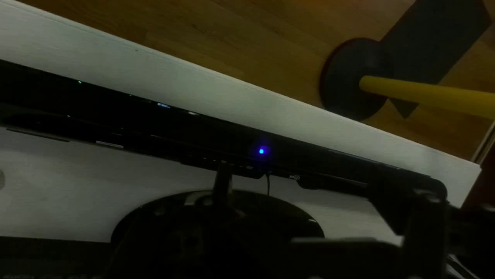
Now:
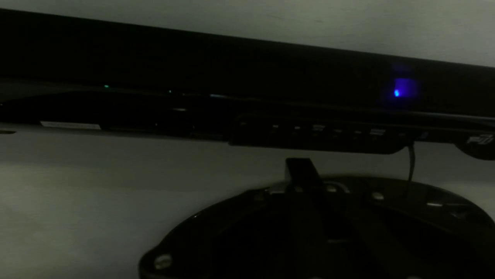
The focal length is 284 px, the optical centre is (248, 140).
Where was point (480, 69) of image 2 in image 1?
[305, 145]
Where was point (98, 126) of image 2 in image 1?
[121, 145]
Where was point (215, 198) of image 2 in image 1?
[162, 194]
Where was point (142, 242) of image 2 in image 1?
[108, 217]
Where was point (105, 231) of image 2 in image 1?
[86, 207]
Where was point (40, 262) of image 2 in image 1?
[32, 224]
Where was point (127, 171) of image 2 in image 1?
[112, 170]
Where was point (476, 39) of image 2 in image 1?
[311, 129]
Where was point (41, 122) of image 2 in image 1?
[93, 140]
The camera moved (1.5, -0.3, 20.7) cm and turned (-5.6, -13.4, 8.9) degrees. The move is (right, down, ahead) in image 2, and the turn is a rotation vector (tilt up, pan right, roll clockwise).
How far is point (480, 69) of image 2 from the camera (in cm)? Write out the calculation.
Match in image 1: (305, 145)
Lens distortion: small
Without the rotation = (305, 145) rotated by (5.6, 13.4, -8.9) degrees = (377, 101)
Disparity in x = 377 - 480 = -103 px
Pixels from centre = 377 - 248 = 129 px
Depth = (focal length × move right - pixels from centre × move ahead) / disparity = (284 × 1.5 - 129 × 20.7) / (-103) = (426 - 2670.3) / (-103) = -2244.3 / (-103) = 21.8 cm
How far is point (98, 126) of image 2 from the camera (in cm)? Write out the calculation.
Match in image 1: (121, 145)
Lens distortion: small
Without the rotation = (121, 145) rotated by (5.6, 13.4, -8.9) degrees = (194, 131)
Disparity in x = 194 - 98 = 96 px
Pixels from centre = 194 - 248 = -54 px
Depth = (focal length × move right - pixels from centre × move ahead) / disparity = (284 × 1.5 - (-54) × 20.7) / 96 = (426 - (-1117.8)) / 96 = 1543.8 / 96 = 16.1 cm
